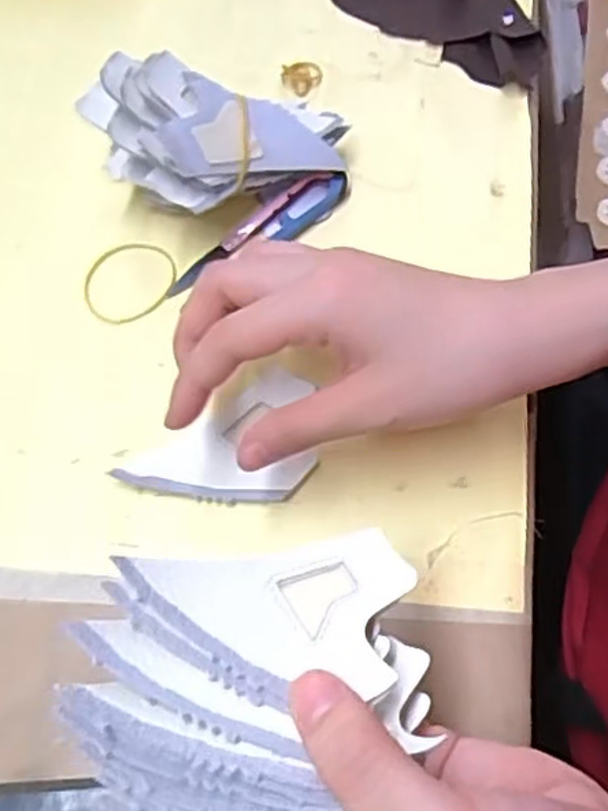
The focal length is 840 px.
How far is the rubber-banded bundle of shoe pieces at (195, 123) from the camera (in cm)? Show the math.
Endpoints: (98, 77), (346, 170)
Actual span ≈ 11.8 cm
Span in pixels = √((346 - 98)² + (170 - 77)²) = 265 px
Depth = focal length · actual span / span in pixels = 840 · 11.8 / 265 = 37.4 cm
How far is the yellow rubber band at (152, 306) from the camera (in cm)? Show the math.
Endpoints: (83, 282), (176, 281)
Actual span ≈ 4.2 cm
Span in pixels = √((176 - 83)² + (282 - 281)²) = 93 px
Depth = focal length · actual span / span in pixels = 840 · 4.2 / 93 = 37.9 cm
